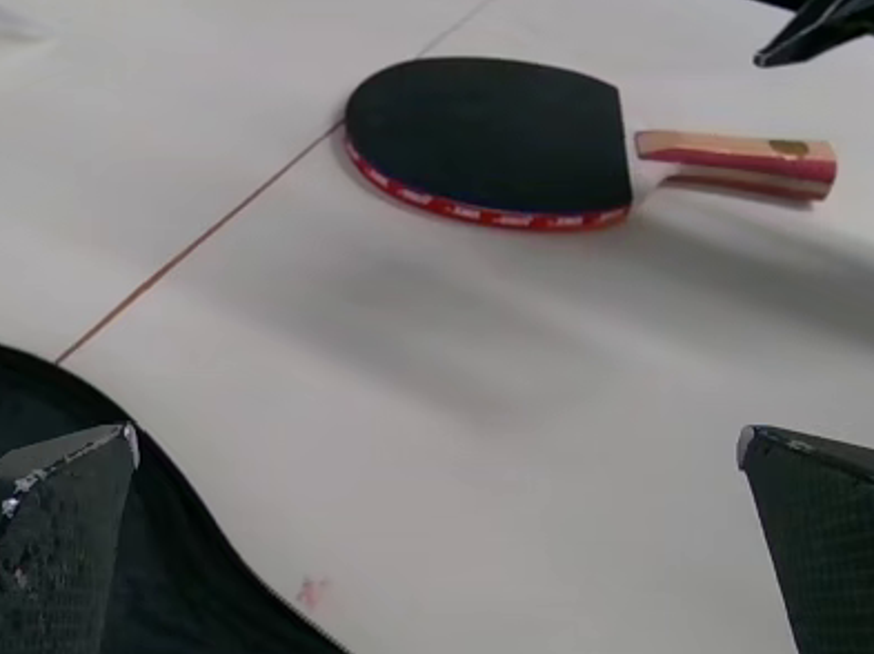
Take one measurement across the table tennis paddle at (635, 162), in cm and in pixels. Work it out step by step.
Physical span ≈ 24.3 cm
Edge pixels: (344, 121), (829, 190)
Apparent span = √((829 - 344)² + (190 - 121)²) = 490 px
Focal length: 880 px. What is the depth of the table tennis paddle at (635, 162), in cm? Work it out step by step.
Depth = focal length × physical span / apparent span = 880 × 24.3 / 490 = 43.6 cm
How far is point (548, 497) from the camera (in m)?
0.294
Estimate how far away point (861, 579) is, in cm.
7.7
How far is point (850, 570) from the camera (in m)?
0.079
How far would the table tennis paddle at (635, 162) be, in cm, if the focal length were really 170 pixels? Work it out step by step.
Depth = focal length × physical span / apparent span = 170 × 24.3 / 490 = 8.4 cm
